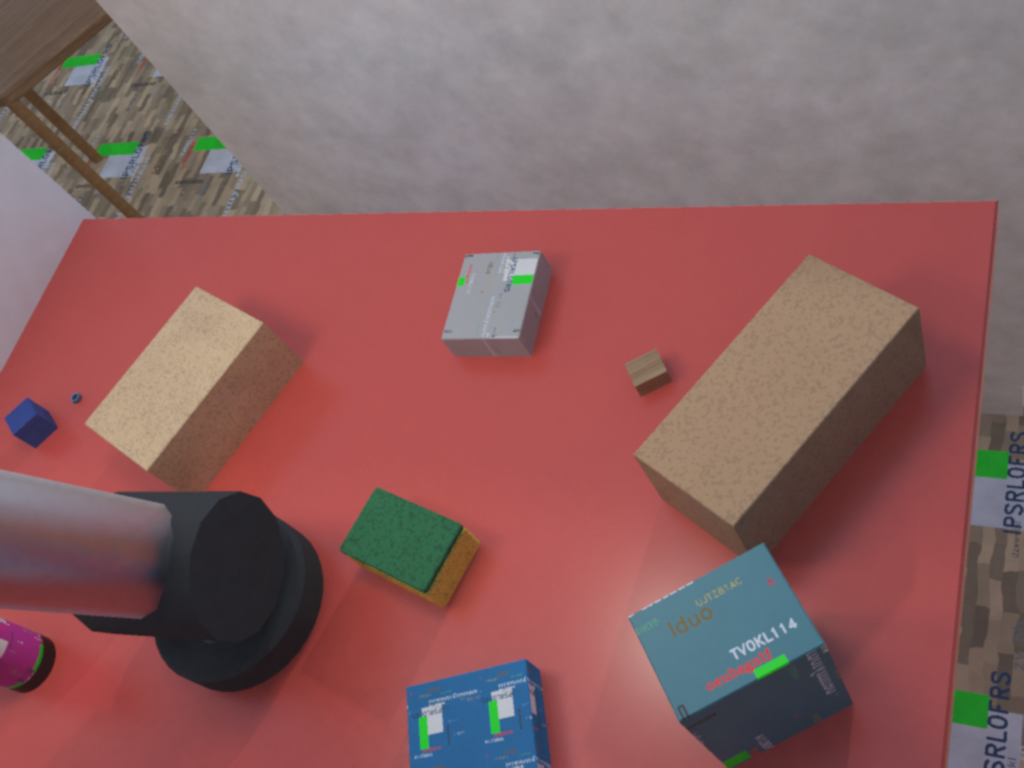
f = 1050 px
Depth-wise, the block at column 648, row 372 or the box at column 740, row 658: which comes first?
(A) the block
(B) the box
(B)
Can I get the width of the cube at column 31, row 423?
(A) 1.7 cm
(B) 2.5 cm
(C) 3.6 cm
(C)
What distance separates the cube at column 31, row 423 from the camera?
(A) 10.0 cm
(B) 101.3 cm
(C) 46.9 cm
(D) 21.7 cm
(B)
